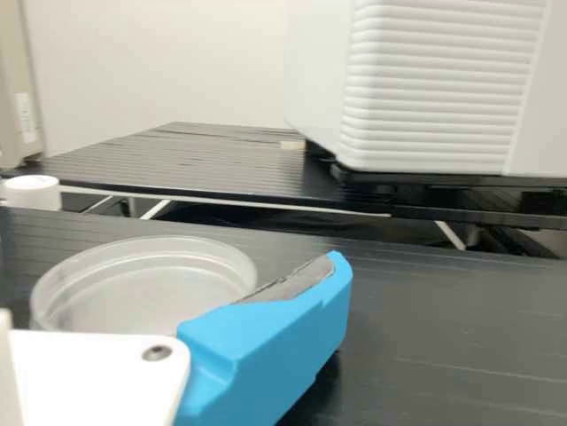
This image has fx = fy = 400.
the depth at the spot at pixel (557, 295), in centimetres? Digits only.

21.8

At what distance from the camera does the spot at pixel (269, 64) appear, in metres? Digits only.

1.004

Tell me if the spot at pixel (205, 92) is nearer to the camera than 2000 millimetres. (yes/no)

yes

